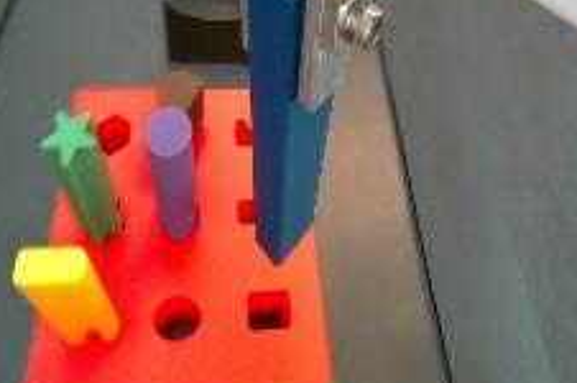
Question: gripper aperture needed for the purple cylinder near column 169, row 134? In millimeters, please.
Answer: 28 millimeters

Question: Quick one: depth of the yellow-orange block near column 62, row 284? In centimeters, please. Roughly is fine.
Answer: 23 centimeters

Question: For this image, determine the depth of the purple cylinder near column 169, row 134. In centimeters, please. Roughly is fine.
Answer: 28 centimeters

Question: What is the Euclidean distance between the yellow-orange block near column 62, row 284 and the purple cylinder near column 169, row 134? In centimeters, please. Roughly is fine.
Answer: 10 centimeters

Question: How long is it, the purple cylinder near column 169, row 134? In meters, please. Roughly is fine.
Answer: 0.10 meters

